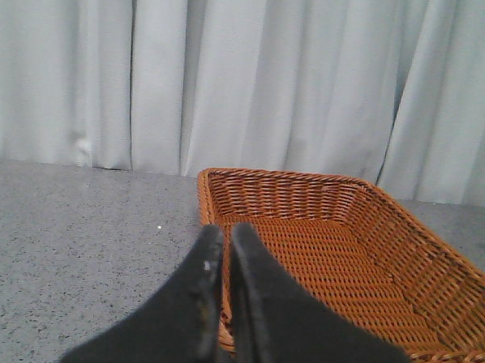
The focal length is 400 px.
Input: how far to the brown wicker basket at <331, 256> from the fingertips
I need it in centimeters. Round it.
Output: The gap is 36cm.
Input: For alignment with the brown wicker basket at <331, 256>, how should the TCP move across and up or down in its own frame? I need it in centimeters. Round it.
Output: You'd move 12cm right and 19cm down.
